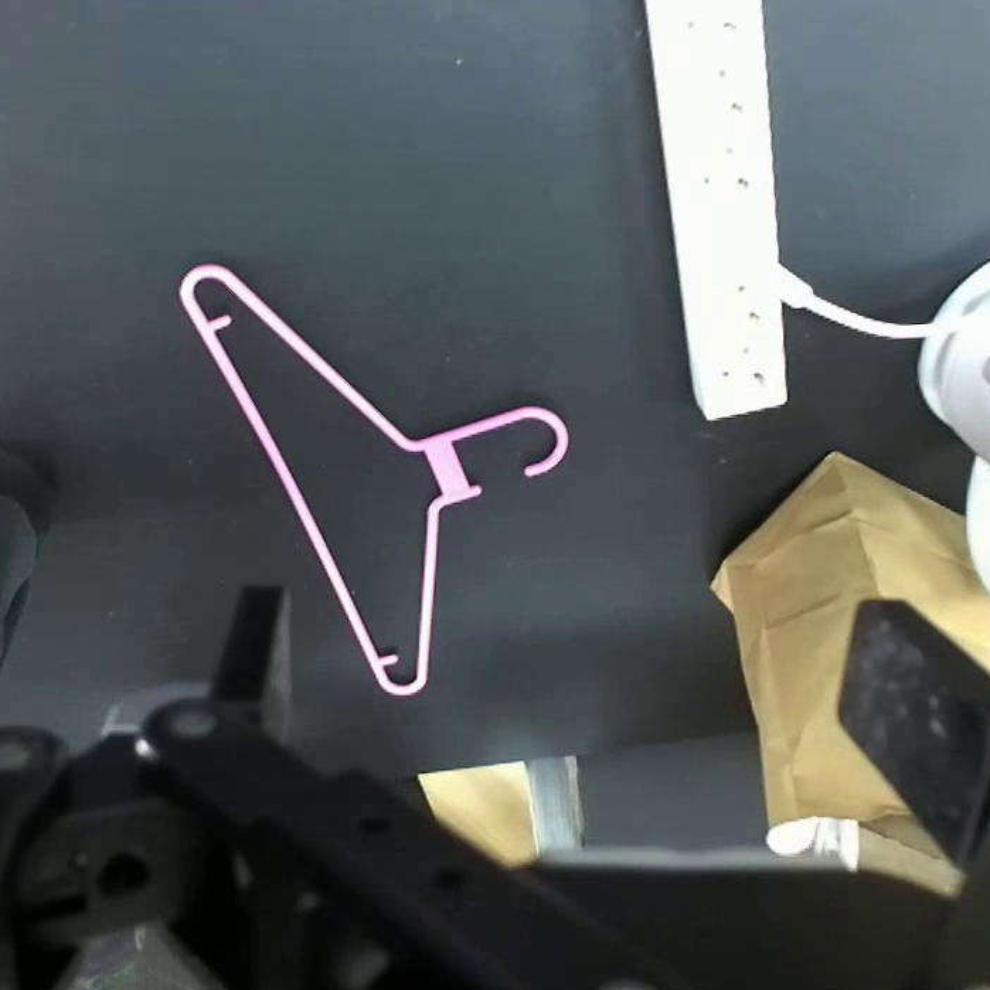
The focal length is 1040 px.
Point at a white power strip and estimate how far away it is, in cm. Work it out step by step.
Position in the image: (708, 58)
Opposite edges: (671, 210), (775, 201)
Size in pixels = sqrt((775 - 671)**2 + (210 - 201)**2) = 104 px
Real size ~ 5.8 cm
Depth = focal length * real size / size in pixels = 1040 * 5.8 / 104 = 58.0 cm
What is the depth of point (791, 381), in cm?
68.9
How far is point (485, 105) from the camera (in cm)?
59.4
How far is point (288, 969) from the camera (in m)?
0.099
